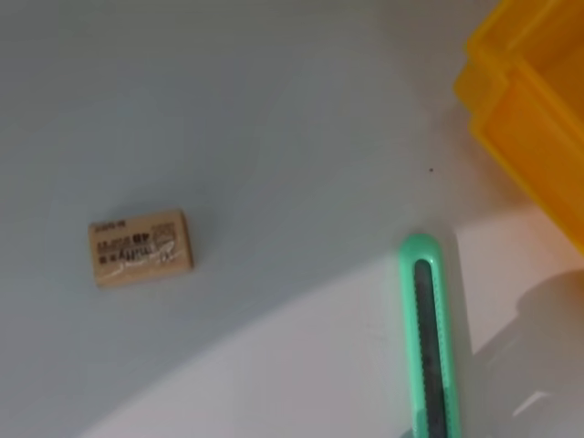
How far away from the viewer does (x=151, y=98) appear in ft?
0.70

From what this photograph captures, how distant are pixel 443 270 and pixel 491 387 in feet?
0.14

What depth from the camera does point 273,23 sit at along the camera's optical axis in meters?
0.22

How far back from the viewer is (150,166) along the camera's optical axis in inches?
8.12

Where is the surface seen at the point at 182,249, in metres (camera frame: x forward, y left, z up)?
(0.189, 0.039, -0.010)

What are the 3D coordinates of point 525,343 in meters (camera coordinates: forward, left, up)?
(0.195, -0.080, -0.043)

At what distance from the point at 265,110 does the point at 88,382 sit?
11.6 cm

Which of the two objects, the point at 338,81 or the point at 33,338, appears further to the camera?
the point at 338,81

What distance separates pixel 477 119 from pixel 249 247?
0.291ft

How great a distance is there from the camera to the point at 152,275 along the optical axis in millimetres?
189

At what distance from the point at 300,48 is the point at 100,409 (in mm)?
151

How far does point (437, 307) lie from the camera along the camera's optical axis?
0.628 feet

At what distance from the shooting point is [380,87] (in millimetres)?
215

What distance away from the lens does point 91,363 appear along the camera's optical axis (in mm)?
191

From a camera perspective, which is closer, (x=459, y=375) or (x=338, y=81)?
(x=459, y=375)

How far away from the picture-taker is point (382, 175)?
8.18 inches
